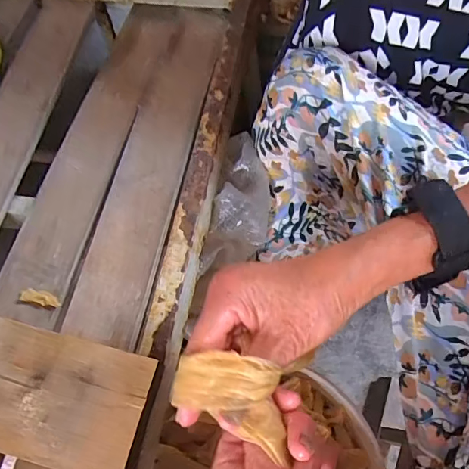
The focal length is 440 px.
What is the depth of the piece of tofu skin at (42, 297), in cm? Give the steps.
Opposite edges: (19, 294), (60, 304)
Real size ≈ 3.4 cm
Size in the image = √((60 − 19)² + (304 − 294)²) = 42 px
Depth = focal length × real size ÷ size in the image = 440 × 3.4 ÷ 42 = 35.6 cm
